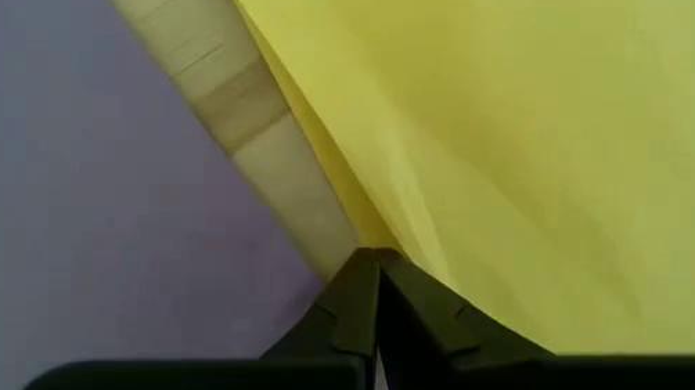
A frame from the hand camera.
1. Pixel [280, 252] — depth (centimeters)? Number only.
10.7
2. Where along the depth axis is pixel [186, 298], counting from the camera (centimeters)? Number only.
10.5
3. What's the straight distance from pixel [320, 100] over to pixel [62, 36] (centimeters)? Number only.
6.7
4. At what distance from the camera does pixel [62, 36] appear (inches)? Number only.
4.3
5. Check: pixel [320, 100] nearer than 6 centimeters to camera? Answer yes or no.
No.
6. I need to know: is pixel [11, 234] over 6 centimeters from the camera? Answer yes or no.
Yes.
